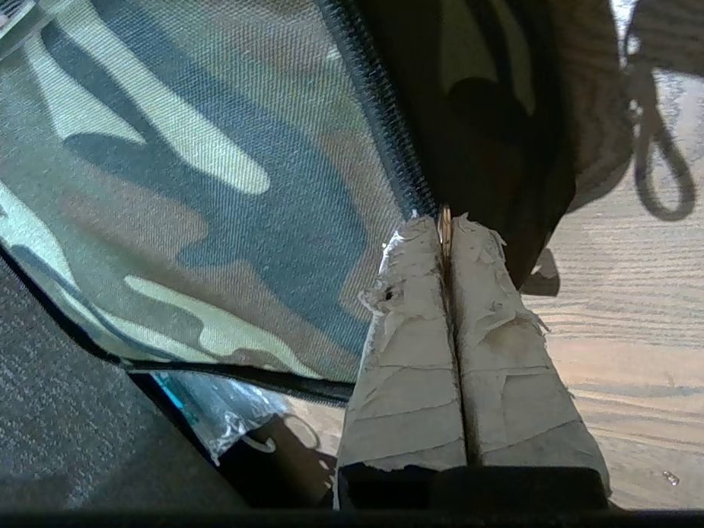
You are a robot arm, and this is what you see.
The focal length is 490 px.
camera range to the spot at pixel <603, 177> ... 11.1 in
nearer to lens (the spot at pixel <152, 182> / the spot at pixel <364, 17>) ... the spot at pixel <364, 17>
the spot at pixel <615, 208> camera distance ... 11.4 in
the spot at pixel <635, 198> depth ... 11.0 in
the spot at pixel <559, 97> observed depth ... 10.0 in
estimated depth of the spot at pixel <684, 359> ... 13.0 in
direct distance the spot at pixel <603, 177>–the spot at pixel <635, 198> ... 0.9 in
